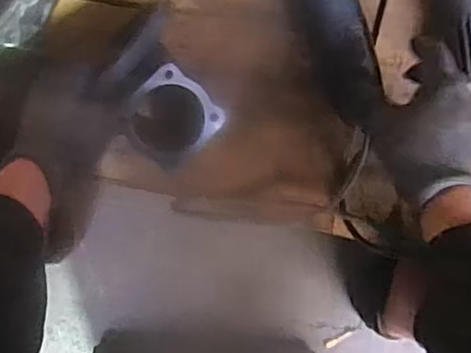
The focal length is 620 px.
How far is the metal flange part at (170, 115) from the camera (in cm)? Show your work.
Endpoints: (137, 150), (202, 86)
Physical size ≈ 8.1 cm
Size in pixels = sqrt((202 - 137)^2 + (150 - 86)^2) = 91 px
Distance = focal length * physical size / size in pixels = 620 * 8.1 / 91 = 55.2 cm
